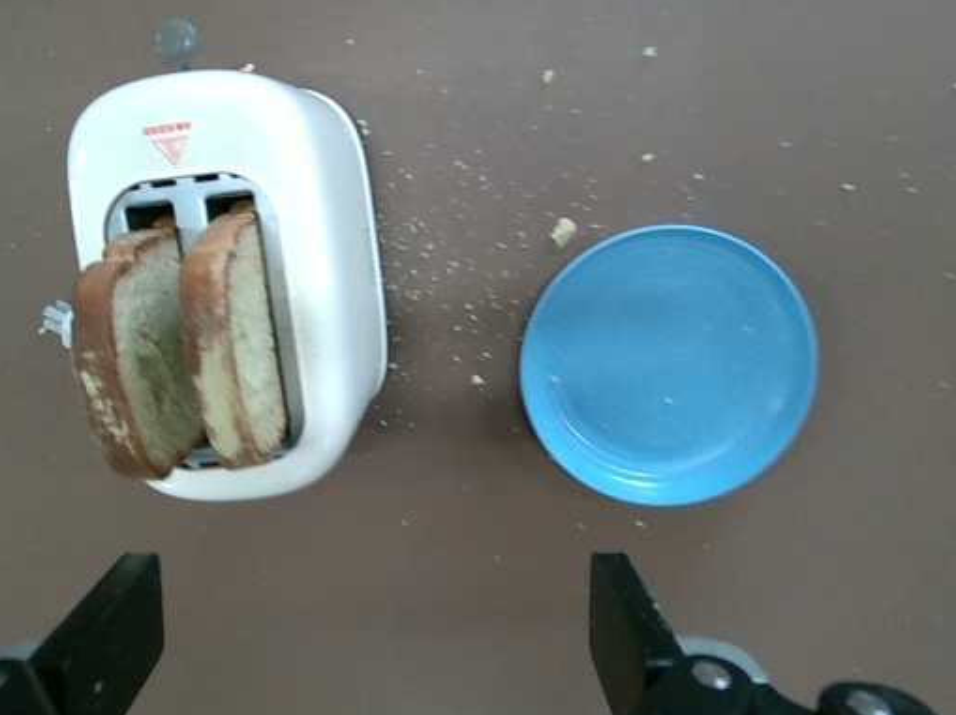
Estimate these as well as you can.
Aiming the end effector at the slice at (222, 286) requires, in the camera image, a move up.
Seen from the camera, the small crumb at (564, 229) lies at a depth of 50.4 cm.
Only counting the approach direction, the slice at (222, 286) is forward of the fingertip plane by 12.8 cm.
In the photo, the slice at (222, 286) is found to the left of the gripper.
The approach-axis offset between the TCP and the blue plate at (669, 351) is 34.6 cm.
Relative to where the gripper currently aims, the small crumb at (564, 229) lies 10.7 cm right and 7.6 cm up.
